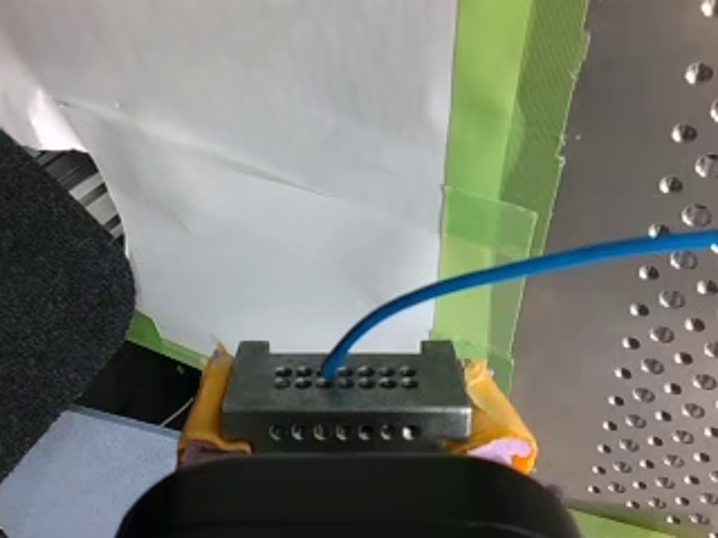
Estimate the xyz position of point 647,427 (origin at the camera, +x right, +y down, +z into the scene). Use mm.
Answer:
(132, 73, 315)

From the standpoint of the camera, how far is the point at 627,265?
261 millimetres

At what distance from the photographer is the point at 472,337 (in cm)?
33.3

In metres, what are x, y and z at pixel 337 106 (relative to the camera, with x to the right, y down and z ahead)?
(-0.009, -0.068, 0.285)

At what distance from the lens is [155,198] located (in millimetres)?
421

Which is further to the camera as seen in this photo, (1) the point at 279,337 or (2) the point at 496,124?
(1) the point at 279,337

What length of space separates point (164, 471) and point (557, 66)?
0.410 meters

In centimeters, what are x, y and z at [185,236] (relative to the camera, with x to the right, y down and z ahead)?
(-11.0, -2.1, 42.4)

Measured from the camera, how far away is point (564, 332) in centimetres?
30.1

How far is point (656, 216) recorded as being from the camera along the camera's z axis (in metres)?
0.241

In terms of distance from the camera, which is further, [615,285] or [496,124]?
[615,285]

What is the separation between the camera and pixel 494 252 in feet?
0.946

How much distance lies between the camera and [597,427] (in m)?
0.332

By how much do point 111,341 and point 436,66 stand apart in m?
0.331

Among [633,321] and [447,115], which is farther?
[633,321]

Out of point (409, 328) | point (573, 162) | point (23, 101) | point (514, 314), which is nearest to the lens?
point (573, 162)

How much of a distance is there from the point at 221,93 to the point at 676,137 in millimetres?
200

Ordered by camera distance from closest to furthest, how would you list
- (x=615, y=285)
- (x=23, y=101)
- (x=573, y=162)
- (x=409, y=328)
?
(x=573, y=162), (x=615, y=285), (x=409, y=328), (x=23, y=101)

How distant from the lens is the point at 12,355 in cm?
42.9

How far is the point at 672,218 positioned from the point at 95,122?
1.065 ft

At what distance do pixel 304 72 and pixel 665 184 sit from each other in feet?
0.477

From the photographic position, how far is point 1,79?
42.1 centimetres

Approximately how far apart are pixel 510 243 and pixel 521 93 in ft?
0.223
